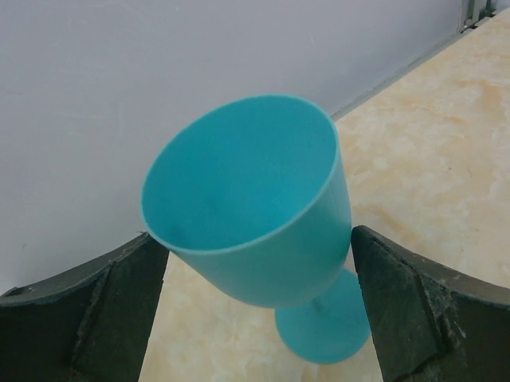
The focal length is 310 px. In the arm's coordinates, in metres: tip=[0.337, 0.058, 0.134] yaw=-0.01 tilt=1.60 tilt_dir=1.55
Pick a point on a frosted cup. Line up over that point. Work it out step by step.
Frosted cup: at (245, 196)
Spot straight below the gripper: (310, 317)
Error right in the picture ~ -0.010 m
Error up in the picture ~ 0.027 m
Picture right, in the arm's axes = (cos(yaw), sin(yaw)) = (cos(-0.01), sin(-0.01)) = (1.000, -0.010)
Picture up, in the arm's axes = (-sin(yaw), cos(yaw)) = (0.010, 1.000)
Move = error right * picture right + error up * picture up = -0.010 * (1.000, -0.010) + 0.027 * (0.010, 1.000) = (-0.010, 0.027) m
Target = tip + move = (0.337, 0.058) + (-0.010, 0.027) = (0.327, 0.085) m
Distance to move = sqrt((-0.010)**2 + 0.027**2) = 0.029 m
Already lined up (within 0.02 m)? 0.029 >= 0.02, so no
